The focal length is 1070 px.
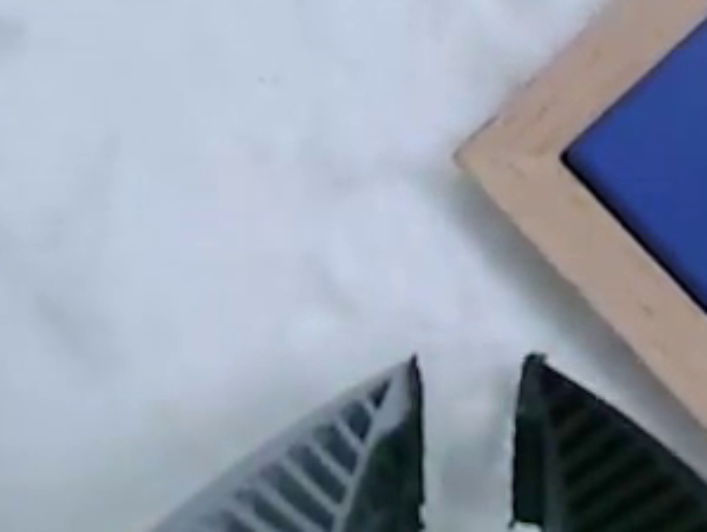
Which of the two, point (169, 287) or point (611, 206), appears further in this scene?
point (169, 287)

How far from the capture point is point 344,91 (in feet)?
0.472

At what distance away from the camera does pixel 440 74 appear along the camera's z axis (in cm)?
14.1

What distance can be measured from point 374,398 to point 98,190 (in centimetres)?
5.3

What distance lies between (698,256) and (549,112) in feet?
0.084

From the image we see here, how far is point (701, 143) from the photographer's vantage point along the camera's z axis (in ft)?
0.413

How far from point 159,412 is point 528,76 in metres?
0.067

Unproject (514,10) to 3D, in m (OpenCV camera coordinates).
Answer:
(0.021, -0.034, 0.139)

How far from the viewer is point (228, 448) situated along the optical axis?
14.8 cm

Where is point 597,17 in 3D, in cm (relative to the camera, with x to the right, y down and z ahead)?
(3.0, -3.1, 13.0)

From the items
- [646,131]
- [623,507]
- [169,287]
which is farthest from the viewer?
[169,287]

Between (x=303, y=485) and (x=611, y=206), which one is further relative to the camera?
(x=611, y=206)

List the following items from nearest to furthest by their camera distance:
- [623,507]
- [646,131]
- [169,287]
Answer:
[623,507], [646,131], [169,287]

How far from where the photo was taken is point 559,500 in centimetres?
10.5

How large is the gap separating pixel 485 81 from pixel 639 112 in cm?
2.2

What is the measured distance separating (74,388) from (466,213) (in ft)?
0.193

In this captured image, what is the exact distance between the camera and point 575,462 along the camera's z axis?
0.110m

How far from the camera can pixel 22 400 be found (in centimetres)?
15.4

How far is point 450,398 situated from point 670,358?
3.0 centimetres

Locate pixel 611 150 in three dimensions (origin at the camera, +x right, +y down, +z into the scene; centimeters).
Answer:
(3.2, -1.4, 12.8)

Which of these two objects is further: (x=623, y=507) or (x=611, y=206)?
(x=611, y=206)

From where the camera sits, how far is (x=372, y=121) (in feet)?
0.469

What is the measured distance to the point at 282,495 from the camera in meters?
0.107
